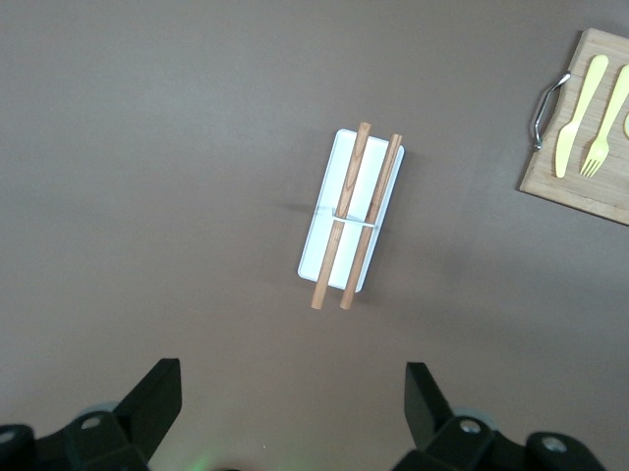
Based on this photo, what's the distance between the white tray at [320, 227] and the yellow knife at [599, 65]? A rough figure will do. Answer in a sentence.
The yellow knife at [599, 65] lies at a distance from the white tray at [320, 227] of about 46 centimeters.

